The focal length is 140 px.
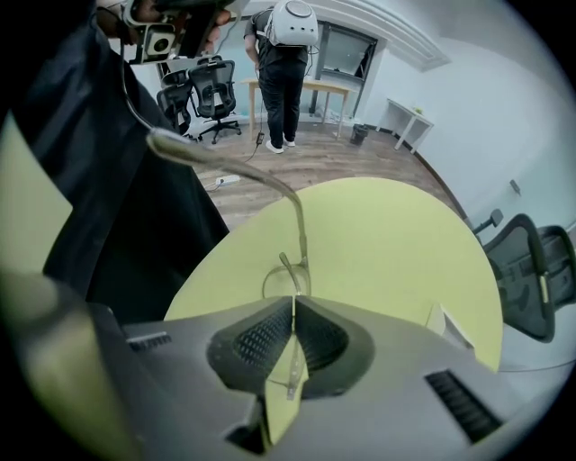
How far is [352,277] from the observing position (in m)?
0.150

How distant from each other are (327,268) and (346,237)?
5.4 centimetres

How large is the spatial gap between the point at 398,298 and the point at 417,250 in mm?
92

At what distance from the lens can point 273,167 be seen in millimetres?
1322

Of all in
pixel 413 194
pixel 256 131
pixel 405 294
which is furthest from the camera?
pixel 256 131

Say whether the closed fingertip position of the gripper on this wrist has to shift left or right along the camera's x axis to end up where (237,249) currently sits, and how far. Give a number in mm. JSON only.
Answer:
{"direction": "left", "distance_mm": 60}

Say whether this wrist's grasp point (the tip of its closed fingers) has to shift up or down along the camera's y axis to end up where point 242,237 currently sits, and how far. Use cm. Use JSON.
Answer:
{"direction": "up", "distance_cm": 4.1}

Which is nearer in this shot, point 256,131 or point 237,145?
point 237,145

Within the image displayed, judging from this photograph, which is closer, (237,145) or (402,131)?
(237,145)

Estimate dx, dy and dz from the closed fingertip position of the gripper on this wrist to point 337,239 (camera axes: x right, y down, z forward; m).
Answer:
(0.067, -0.038, 0.067)

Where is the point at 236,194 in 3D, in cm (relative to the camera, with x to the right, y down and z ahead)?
(-49.2, -28.9, 111.9)

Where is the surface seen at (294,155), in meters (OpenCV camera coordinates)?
(0.031, -0.843, 1.456)

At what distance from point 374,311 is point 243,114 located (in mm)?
2834

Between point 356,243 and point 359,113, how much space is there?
317.8 cm

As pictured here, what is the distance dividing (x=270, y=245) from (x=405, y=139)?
3.623m

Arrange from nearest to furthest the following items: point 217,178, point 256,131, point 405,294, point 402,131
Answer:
point 405,294 → point 217,178 → point 256,131 → point 402,131

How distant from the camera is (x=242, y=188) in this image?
1159 mm

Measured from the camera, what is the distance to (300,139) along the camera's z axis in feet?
5.433

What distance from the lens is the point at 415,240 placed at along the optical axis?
0.180 m

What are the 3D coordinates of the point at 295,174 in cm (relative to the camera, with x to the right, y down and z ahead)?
(3.6, -54.0, 130.5)

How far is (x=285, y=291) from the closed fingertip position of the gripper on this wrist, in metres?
0.036

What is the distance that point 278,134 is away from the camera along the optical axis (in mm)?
1226

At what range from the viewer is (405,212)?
20.9 cm

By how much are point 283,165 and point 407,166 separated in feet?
6.793

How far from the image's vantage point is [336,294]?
13.9cm

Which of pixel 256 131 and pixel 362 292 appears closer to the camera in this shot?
pixel 362 292

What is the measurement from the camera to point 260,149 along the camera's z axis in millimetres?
1463
